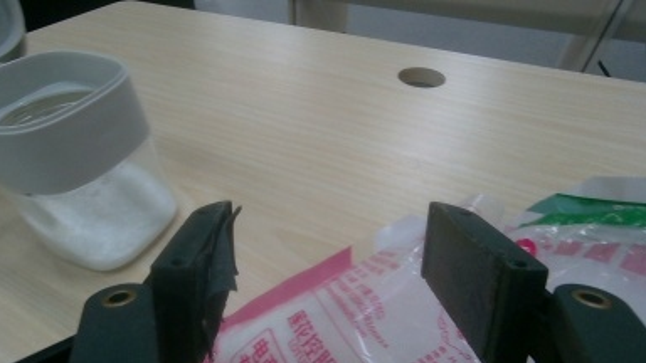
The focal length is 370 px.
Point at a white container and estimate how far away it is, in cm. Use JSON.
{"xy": [66, 89], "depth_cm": 21.1}
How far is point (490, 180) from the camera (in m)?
0.269
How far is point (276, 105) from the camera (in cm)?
36.0
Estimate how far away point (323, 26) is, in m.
1.890
